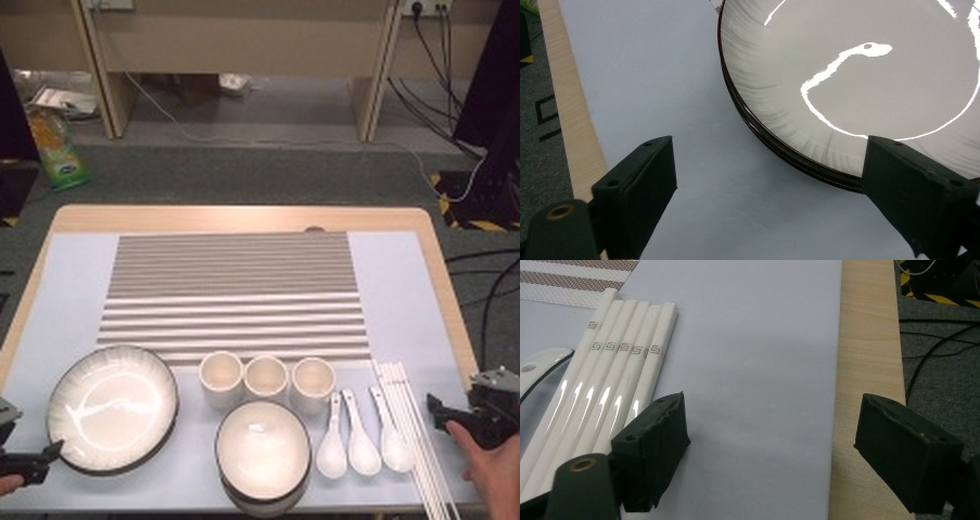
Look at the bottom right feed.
- How far away does the chopsticks seen at (609, 390) sit from the point where this was shot (cm)? A rough figure will do.
- ~11 cm.
- So how far away from us is pixel (719, 324) in this picture (cm)? A rough figure will do.
- ~14 cm.
- If you stretched a string from pixel (749, 408) straight to the chopsticks seen at (609, 390), how long would it be (cm)? A rough figure will do.
- ~7 cm.
- Find the distance between pixel (568, 457) and pixel (762, 493). Measure in cm. A rough figure will do.
- ~8 cm.
- Is pixel (762, 493) out past 3.8 cm from the camera?
- Yes.
- Find the distance between pixel (695, 364) and the camera. Measure in cm. A rough figure will do.
- ~12 cm.
